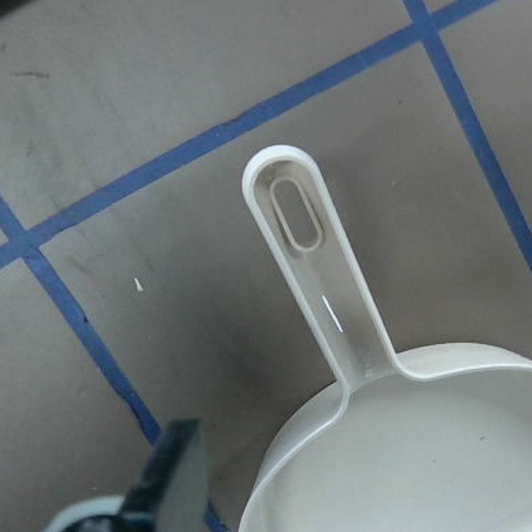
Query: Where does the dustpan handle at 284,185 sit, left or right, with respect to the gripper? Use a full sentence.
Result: Aligning the TCP with the dustpan handle at 284,185 requires a shift to the left.
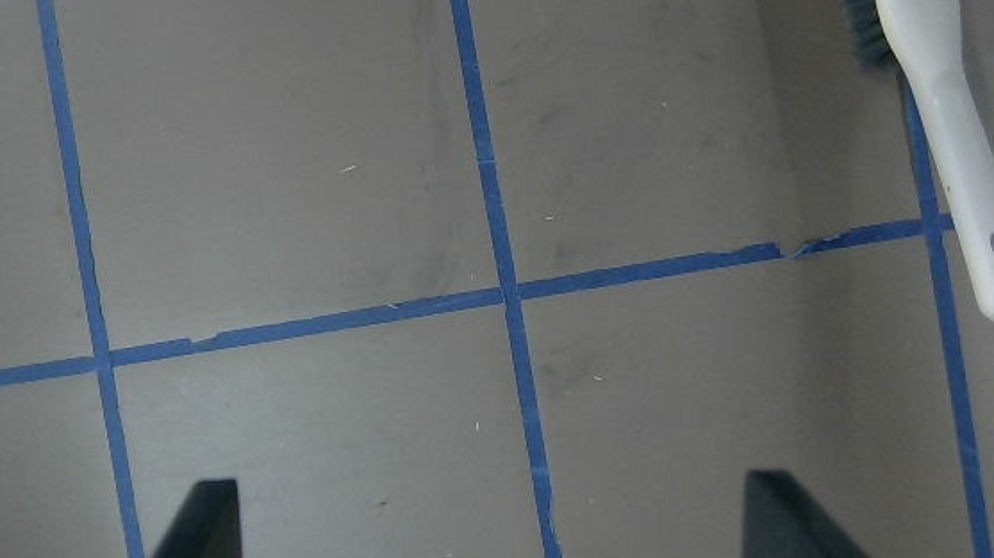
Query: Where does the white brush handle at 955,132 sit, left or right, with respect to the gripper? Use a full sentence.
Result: Aligning the TCP with the white brush handle at 955,132 requires a shift to the right.
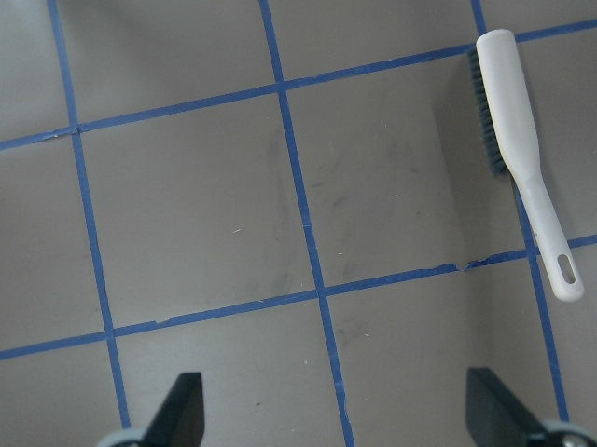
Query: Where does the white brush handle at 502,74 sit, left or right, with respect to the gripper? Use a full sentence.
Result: Aligning the TCP with the white brush handle at 502,74 requires a shift to the right.
